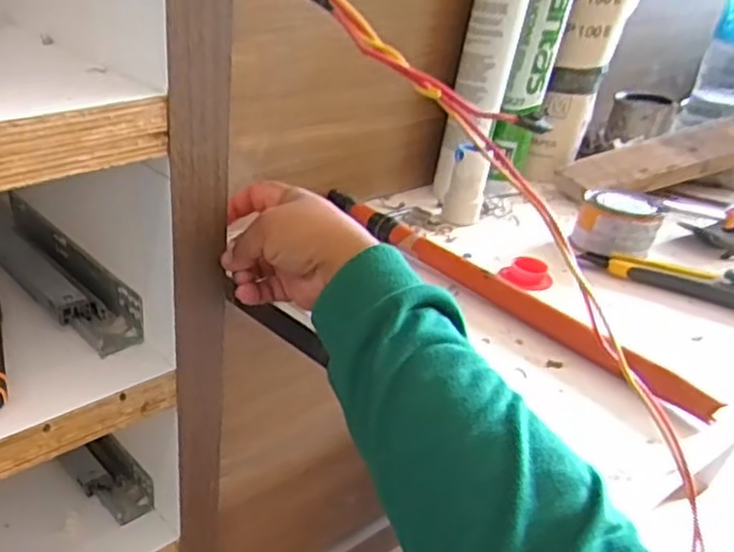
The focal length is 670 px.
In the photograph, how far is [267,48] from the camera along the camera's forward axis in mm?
595

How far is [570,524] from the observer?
0.313 metres

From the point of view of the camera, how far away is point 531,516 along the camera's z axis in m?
0.315

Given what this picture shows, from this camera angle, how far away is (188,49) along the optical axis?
43.9cm

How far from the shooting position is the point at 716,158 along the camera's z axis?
0.858m

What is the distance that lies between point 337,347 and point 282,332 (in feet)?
0.370

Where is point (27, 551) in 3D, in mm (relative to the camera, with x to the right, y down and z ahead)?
(-334, 270, 578)

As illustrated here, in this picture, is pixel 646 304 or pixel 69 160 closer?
pixel 69 160

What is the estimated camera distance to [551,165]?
0.857 metres

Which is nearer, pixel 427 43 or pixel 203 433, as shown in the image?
pixel 203 433

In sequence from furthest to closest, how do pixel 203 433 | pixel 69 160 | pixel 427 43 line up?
pixel 427 43
pixel 203 433
pixel 69 160

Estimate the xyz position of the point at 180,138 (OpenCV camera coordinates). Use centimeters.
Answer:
(-12.8, -8.9, 45.8)

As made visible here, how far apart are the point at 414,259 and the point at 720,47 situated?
2.006 ft

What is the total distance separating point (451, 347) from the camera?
40.2 cm

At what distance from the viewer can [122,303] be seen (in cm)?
56.4

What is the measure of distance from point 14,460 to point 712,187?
2.761 feet

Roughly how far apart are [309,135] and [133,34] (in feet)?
0.784

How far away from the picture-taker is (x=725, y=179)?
2.941 ft

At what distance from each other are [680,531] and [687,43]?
31.59 inches

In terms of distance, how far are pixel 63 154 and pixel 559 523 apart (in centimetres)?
34.0

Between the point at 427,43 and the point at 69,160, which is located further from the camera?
the point at 427,43

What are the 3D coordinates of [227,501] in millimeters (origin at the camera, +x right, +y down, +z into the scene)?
(-190, 309, 863)

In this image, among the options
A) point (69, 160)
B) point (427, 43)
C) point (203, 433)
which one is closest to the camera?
point (69, 160)
